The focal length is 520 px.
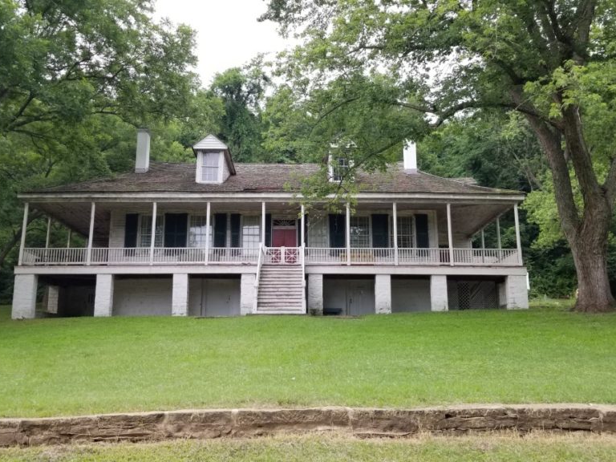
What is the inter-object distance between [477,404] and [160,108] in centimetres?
1964

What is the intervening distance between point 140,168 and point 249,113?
28.7 m

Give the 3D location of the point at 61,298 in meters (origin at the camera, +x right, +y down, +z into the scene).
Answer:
(-10.74, 2.95, 22.75)

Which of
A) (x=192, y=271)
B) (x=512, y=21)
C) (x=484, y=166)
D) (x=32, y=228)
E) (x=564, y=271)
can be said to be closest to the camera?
(x=512, y=21)

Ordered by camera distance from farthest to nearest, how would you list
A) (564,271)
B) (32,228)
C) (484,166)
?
(484,166) → (564,271) → (32,228)

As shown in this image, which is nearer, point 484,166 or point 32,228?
point 32,228

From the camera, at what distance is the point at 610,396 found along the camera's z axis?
6412 mm

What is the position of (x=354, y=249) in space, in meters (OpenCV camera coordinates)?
(1.77, 0.69, 20.04)

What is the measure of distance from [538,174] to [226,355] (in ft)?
117

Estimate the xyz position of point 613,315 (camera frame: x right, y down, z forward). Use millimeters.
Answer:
(8347, 2307, 14220)

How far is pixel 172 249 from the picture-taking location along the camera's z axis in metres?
19.5

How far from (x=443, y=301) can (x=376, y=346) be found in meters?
9.04

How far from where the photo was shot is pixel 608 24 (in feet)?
46.3

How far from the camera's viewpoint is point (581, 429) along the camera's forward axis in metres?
5.55

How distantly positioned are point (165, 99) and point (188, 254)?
21.9 ft

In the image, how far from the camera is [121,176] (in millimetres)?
22482

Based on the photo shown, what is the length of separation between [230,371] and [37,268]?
1356 centimetres

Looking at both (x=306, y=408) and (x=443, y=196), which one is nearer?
(x=306, y=408)

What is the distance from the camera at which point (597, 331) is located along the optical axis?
11934 millimetres

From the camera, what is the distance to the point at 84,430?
555cm

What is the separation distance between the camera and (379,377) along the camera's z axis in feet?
25.7

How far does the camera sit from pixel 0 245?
28513mm

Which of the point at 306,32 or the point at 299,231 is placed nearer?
the point at 306,32
